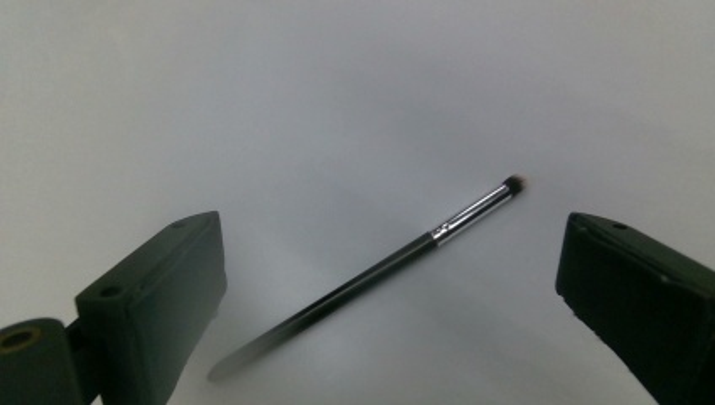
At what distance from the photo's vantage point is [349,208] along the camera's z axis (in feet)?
0.540

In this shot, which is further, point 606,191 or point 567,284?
point 606,191

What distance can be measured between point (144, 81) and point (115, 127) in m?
0.030

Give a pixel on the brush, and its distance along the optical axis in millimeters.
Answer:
[380, 270], 151 millimeters

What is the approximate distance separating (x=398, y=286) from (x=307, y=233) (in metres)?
0.045

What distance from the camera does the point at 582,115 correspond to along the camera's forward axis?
7.01 inches

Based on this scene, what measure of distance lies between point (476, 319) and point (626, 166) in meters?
0.102

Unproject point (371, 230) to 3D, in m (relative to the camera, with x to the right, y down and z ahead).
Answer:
(0.006, 0.012, 0.160)

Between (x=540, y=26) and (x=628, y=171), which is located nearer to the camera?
(x=628, y=171)

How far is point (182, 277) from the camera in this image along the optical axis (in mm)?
74

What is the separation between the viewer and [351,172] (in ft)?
0.560

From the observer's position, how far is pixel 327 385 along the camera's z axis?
138 mm

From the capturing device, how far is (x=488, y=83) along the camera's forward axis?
0.187 meters

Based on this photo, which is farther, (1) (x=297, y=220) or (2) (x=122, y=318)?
(1) (x=297, y=220)

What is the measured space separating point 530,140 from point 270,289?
137 millimetres

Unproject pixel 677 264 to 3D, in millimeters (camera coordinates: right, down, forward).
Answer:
(59, 12, 68)

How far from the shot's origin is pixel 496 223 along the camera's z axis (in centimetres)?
16.0

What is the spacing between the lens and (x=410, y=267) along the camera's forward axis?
0.154 meters
